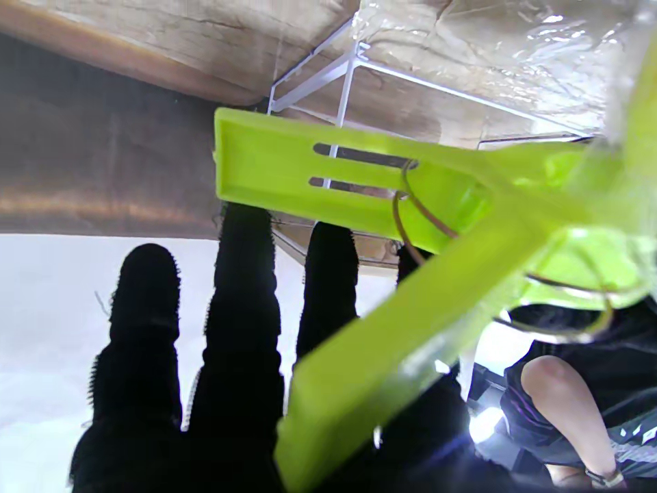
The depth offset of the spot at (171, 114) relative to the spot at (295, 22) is one hundred fifty-eight millimetres.
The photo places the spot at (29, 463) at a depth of three hundred sixty-four millimetres.
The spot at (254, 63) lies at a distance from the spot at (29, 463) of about four hundred eighty-five millimetres.
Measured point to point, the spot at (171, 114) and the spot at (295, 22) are two hundred thirty-two millimetres apart.
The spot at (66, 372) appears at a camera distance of three hundred eighty-four millimetres.
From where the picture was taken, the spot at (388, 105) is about four hundred forty-five millimetres away.
